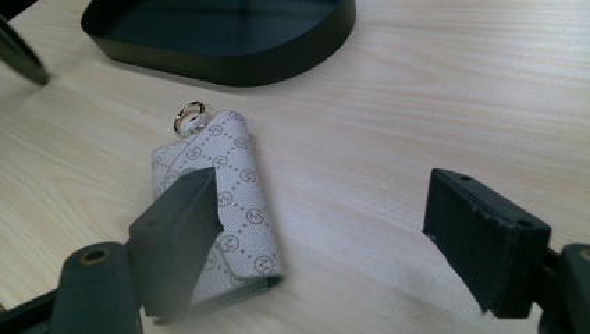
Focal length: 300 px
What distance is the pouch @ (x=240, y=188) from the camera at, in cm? Estimated at 15.2 centimetres.
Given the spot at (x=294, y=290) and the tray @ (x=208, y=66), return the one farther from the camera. Farther: the tray @ (x=208, y=66)
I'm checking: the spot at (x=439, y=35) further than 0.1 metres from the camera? yes
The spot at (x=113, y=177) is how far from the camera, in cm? Close to 21.4 centimetres.
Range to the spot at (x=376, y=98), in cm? It's roughly 19.5 centimetres from the lens.
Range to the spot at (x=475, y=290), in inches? The spot at (x=475, y=290) sits about 2.9 inches away.
